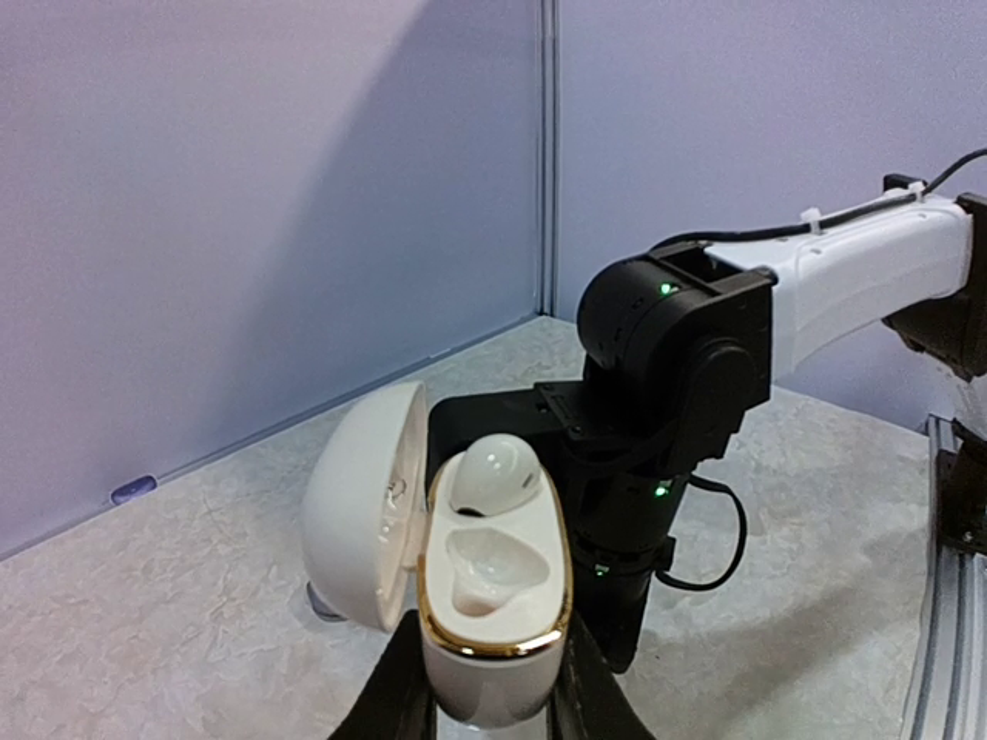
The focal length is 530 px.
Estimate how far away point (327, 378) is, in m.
0.704
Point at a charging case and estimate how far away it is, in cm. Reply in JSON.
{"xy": [495, 574], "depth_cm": 7.3}
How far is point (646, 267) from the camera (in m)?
0.223
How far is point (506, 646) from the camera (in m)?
0.060
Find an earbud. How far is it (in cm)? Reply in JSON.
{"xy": [498, 474], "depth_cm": 8.5}
